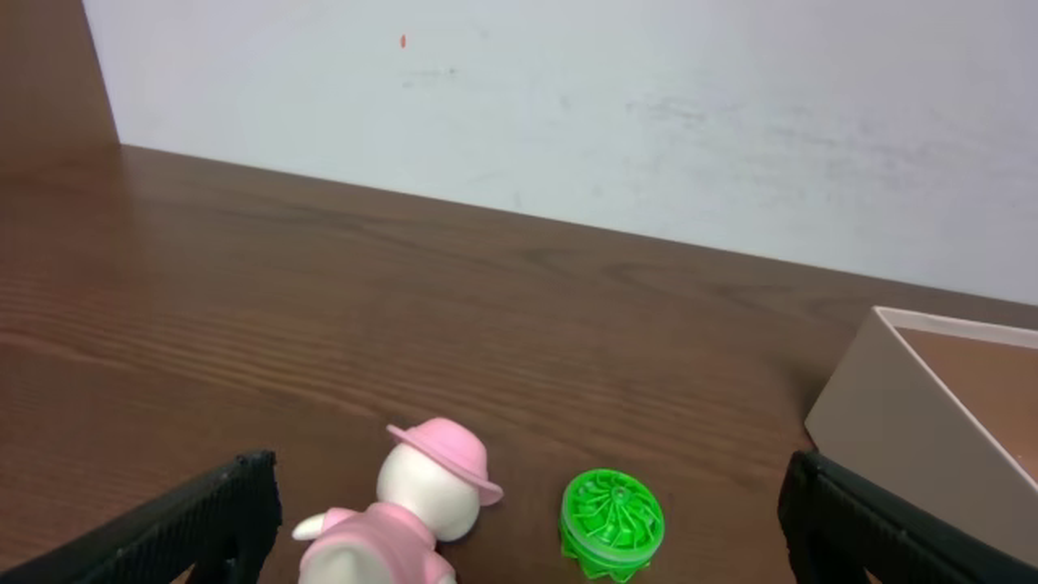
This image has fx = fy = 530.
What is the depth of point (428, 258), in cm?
49.9
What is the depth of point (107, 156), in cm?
59.6
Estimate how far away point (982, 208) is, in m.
0.55
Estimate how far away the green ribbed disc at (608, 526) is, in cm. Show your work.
Real size: about 5.1 cm
Edges: (560, 526), (664, 526)
Apparent size = 664 - 560 = 104 px
Distance from the camera = focal length * real size / apparent size = 530 * 5.1 / 104 = 26.0 cm
